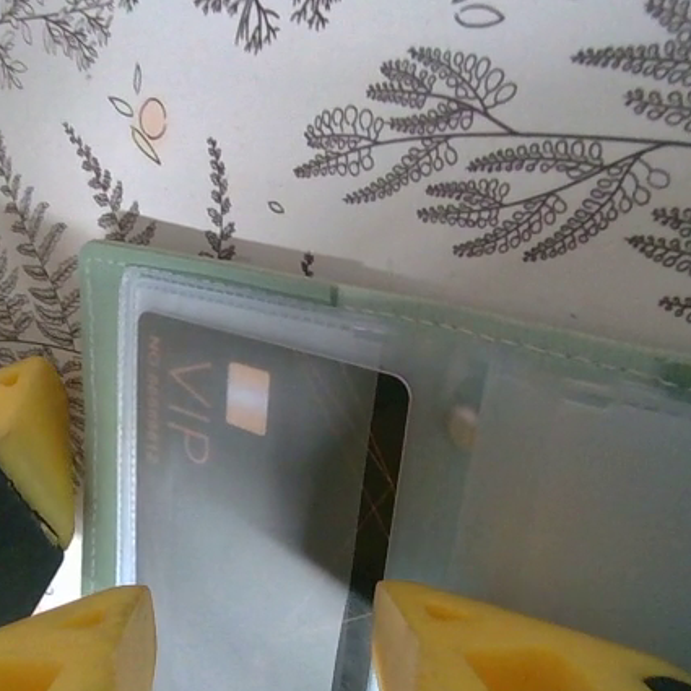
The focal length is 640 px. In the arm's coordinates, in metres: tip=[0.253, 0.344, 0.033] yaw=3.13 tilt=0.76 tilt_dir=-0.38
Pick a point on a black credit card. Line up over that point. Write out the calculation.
Black credit card: at (252, 501)
Where the gripper would land: (336, 564)
Gap right in the picture ≈ -0.017 m
Gap up in the picture ≈ 0.007 m
Picture right, in the arm's axes = (cos(yaw), sin(yaw)) = (cos(3.13), sin(3.13)) = (-1.000, 0.012)
Picture up, in the arm's axes = (-sin(yaw), cos(yaw)) = (-0.012, -1.000)
Move = gap right × picture right + gap up × picture up = -0.017 × (-1.000, 0.012) + 0.007 × (-0.012, -1.000) = (0.017, -0.007) m
Target = tip + move = (0.253, 0.344) + (0.017, -0.007) = (0.270, 0.337) m
Distance to move = √(0.017² + (-0.007)²) = 0.018 m
Lined up before moving (within 0.02 m)? 0.018 < 0.02, so yes
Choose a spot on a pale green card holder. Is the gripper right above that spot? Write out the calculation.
Pale green card holder: at (103, 402)
Where the gripper would land: (336, 564)
Gap right in the picture ≈ -0.057 m
Gap up in the picture ≈ 0.020 m
Picture right, in the arm's axes = (cos(yaw), sin(yaw)) = (cos(3.13), sin(3.13)) = (-1.000, 0.012)
Picture up, in the arm's axes = (-sin(yaw), cos(yaw)) = (-0.012, -1.000)
Move = gap right × picture right + gap up × picture up = -0.057 × (-1.000, 0.012) + 0.020 × (-0.012, -1.000) = (0.057, -0.021) m
Target = tip + move = (0.253, 0.344) + (0.057, -0.021) = (0.310, 0.323) m
Distance to move = √(0.057² + (-0.021)²) = 0.061 m
Lined up (within 0.02 m)? 0.061 ≥ 0.02, so no
